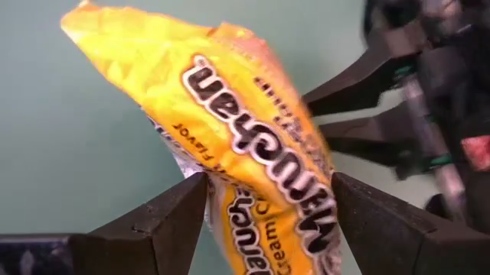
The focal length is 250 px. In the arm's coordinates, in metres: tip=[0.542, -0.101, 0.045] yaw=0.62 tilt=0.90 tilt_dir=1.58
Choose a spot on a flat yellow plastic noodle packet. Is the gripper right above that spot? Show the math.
Flat yellow plastic noodle packet: at (253, 145)
Spot straight below the gripper: (270, 183)
Error right in the picture ~ -0.020 m
Error up in the picture ~ 0.010 m
Picture right, in the arm's axes = (cos(yaw), sin(yaw)) = (cos(0.62), sin(0.62)) = (0.814, 0.581)
Picture up, in the arm's axes = (-sin(yaw), cos(yaw)) = (-0.581, 0.814)
Move = error right * picture right + error up * picture up = -0.020 * (0.814, 0.581) + 0.010 * (-0.581, 0.814) = (-0.022, -0.003) m
Goal = tip + move = (0.542, -0.101) + (-0.022, -0.003) = (0.520, -0.104) m
Length of the move = sqrt((-0.022)**2 + (-0.003)**2) = 0.022 m
Lined up (within 0.02 m)? 0.022 >= 0.02, so no
